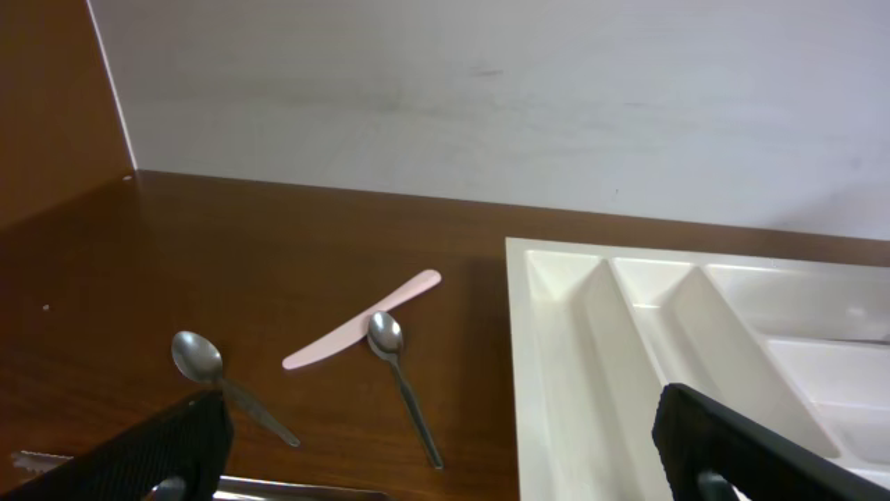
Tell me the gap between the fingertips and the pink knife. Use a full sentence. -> From the fingertips, the distance to the pink knife comes to 28.8cm.
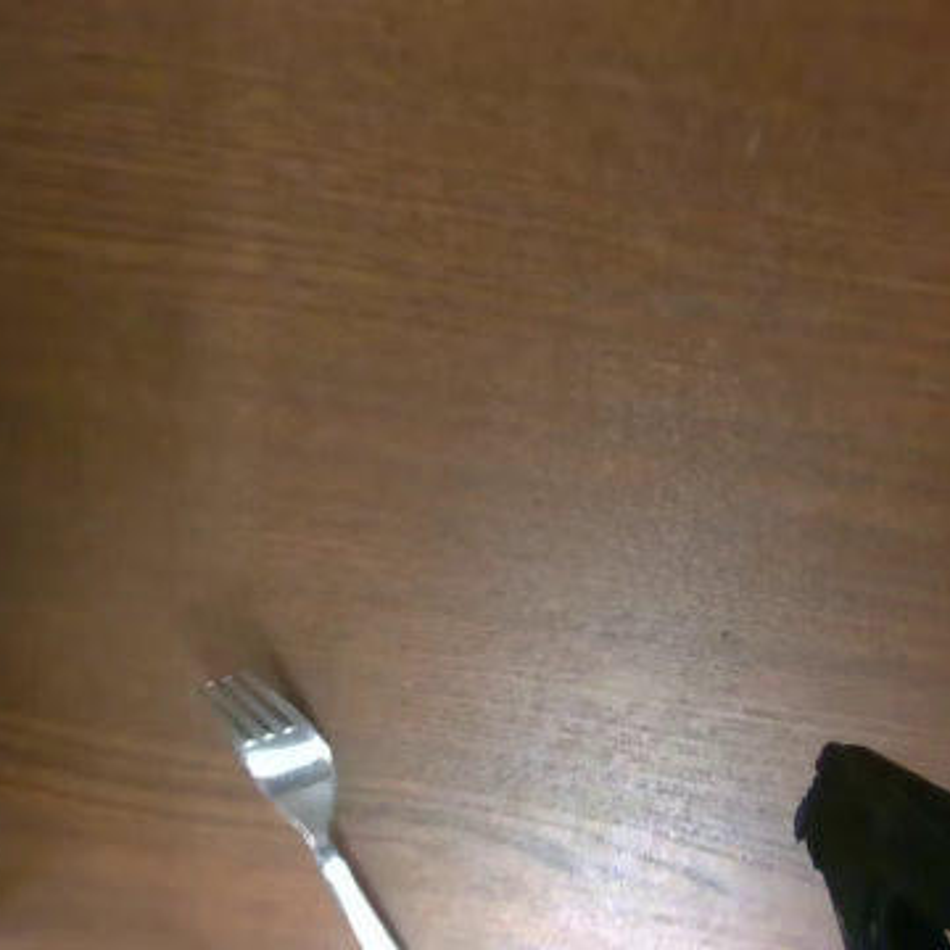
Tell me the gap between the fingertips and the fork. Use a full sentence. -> From the fingertips, the distance to the fork comes to 18.4cm.
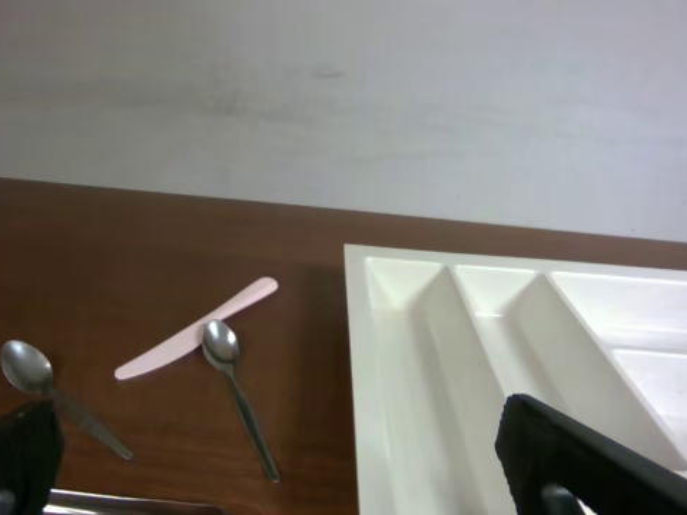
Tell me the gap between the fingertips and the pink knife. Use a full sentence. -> From the fingertips, the distance to the pink knife comes to 28.4cm.
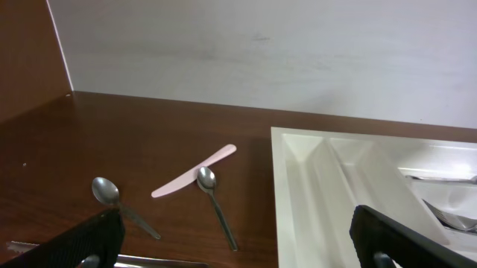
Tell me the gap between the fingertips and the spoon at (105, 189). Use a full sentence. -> From the fingertips, the distance to the spoon at (105, 189) comes to 28.9cm.
